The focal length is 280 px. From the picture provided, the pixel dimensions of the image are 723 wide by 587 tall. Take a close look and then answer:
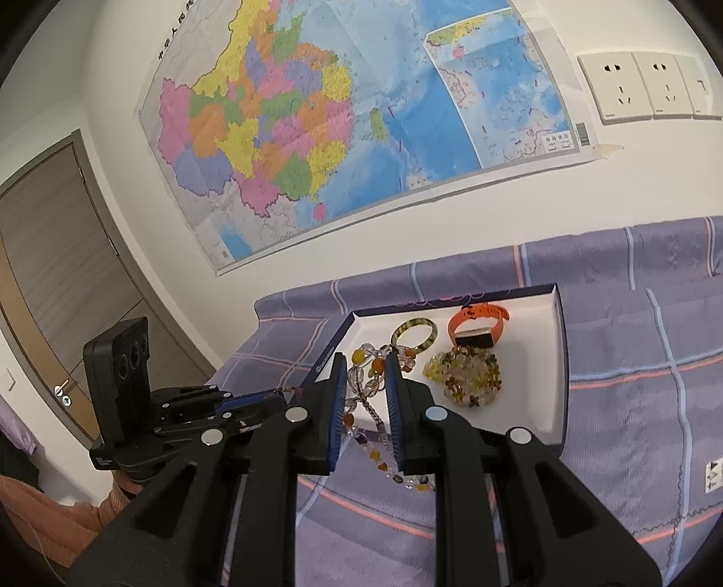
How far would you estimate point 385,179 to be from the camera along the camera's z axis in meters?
0.379

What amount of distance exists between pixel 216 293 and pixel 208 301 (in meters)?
0.148

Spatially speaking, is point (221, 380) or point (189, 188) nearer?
point (221, 380)

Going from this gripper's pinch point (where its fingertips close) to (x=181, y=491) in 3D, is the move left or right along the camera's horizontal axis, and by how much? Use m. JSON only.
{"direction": "left", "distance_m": 0.048}

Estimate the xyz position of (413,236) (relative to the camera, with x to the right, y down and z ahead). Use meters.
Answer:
(0.077, -0.084, 0.418)

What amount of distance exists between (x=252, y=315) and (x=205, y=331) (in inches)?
25.32

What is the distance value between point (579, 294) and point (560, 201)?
121 mm

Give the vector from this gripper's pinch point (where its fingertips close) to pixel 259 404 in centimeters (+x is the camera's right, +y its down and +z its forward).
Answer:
(-8.3, 5.3, 6.6)

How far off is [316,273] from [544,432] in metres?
0.496

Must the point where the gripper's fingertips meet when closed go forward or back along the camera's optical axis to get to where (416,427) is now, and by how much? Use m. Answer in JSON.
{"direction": "back", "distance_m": 0.054}

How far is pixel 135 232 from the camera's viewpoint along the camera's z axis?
1.063m

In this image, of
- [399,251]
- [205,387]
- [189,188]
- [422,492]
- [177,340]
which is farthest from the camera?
[177,340]

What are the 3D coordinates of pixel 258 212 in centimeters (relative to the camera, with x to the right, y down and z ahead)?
(-22.2, -16.6, 54.2)

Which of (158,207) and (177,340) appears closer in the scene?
(158,207)

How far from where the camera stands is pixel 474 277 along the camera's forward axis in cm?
37.9

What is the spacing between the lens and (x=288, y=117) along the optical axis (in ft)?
1.219

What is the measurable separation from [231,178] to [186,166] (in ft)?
0.669

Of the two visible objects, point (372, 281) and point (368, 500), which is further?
point (372, 281)

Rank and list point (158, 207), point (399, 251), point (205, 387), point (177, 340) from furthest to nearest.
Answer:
1. point (177, 340)
2. point (158, 207)
3. point (399, 251)
4. point (205, 387)

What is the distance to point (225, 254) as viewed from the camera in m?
0.713

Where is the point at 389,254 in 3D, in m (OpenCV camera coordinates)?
(0.043, -0.061, 0.461)

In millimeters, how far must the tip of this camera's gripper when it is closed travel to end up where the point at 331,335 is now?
342

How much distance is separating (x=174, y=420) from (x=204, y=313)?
1.090m

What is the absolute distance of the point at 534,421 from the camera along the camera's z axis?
0.186 metres

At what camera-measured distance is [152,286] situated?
1191 millimetres

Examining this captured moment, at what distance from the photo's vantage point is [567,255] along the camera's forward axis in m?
0.289

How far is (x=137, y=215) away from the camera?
0.929 m
